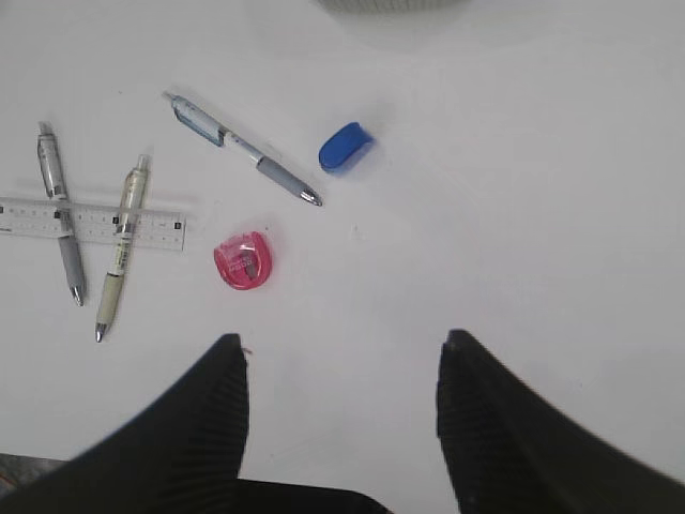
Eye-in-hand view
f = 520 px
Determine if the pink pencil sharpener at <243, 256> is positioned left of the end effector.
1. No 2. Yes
2
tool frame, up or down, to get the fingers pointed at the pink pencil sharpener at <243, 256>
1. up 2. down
2
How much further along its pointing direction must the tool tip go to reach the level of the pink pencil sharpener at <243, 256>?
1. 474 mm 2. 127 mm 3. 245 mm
3
